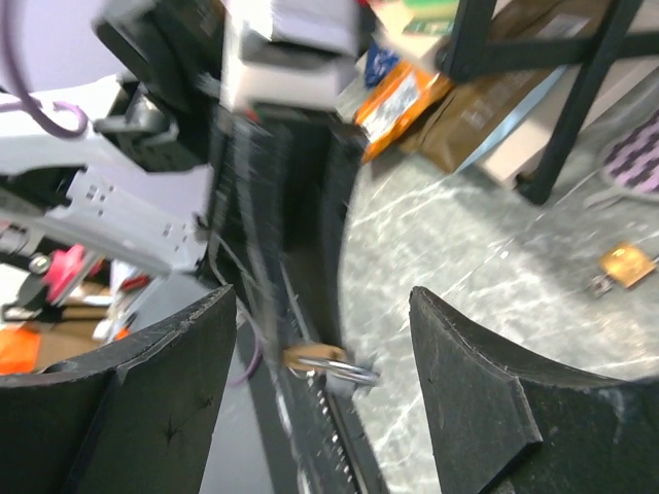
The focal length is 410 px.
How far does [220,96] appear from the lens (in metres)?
0.250

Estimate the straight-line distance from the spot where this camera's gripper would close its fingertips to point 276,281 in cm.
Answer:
6.1

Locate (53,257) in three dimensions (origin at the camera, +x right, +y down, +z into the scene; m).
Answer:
(-0.962, 0.044, 1.356)

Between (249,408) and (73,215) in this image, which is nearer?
(73,215)

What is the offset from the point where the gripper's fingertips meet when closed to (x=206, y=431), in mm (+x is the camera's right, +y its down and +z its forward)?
(-32, 35, -34)

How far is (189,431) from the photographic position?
10.2 centimetres

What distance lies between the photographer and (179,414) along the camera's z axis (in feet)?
0.313

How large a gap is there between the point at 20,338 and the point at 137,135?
2.431 meters

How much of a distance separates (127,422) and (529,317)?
1.379ft

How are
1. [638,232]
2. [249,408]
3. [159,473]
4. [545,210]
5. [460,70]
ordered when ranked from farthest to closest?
[249,408] → [545,210] → [638,232] → [460,70] → [159,473]

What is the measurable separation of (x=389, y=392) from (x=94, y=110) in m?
0.412

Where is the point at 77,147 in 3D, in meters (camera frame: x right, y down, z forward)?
(-0.214, -0.080, 0.330)

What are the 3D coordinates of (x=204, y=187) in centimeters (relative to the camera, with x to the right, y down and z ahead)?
(-29.7, -12.8, 90.5)

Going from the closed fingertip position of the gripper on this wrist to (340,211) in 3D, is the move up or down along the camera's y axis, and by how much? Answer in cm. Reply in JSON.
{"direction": "up", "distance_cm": 3.6}

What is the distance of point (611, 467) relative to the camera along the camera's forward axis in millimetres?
45

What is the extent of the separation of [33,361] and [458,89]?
2.426m

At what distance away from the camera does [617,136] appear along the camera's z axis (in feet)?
1.423

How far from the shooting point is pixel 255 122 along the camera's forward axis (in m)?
0.183

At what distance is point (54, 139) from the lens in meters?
0.330

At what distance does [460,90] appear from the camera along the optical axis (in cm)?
51.7

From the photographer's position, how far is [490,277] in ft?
1.511

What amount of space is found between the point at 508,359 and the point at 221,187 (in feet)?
0.586

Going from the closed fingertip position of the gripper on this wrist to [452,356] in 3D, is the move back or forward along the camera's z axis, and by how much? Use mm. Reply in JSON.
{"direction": "back", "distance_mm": 55}

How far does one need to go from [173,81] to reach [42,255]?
55.71 inches

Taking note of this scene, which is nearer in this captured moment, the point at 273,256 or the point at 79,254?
the point at 273,256

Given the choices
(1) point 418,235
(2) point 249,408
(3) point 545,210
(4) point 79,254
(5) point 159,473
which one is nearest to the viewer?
(5) point 159,473
